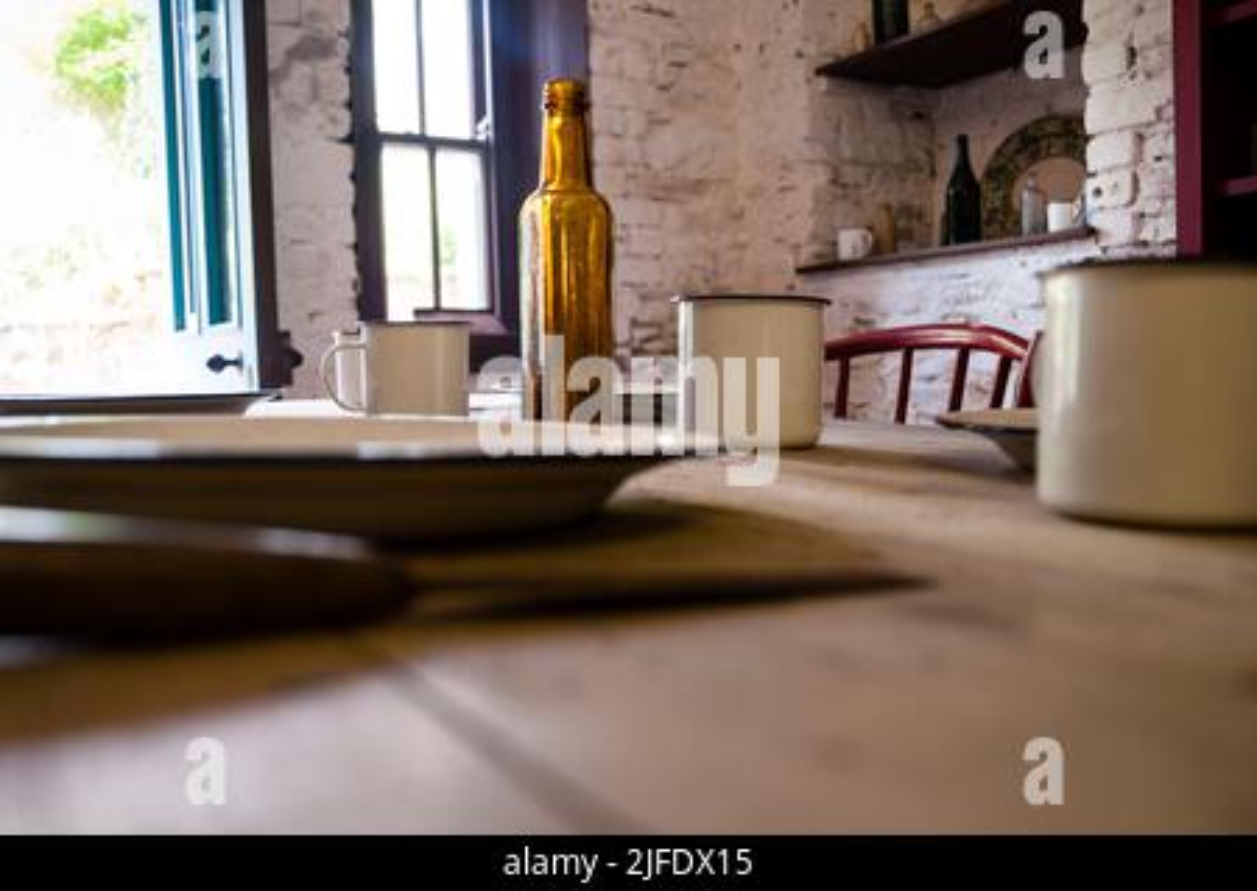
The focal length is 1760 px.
Of the two, the amber glass bottle located at column 562, row 261 and the ceramic plate located at column 1001, row 431, the farther is the amber glass bottle.
Judging from the image, the amber glass bottle located at column 562, row 261 is about ten inches long.
The amber glass bottle located at column 562, row 261 is approximately three inches in width.
distance from the ceramic plate located at column 1001, row 431 to the amber glass bottle located at column 562, row 261 is roughly seventeen inches
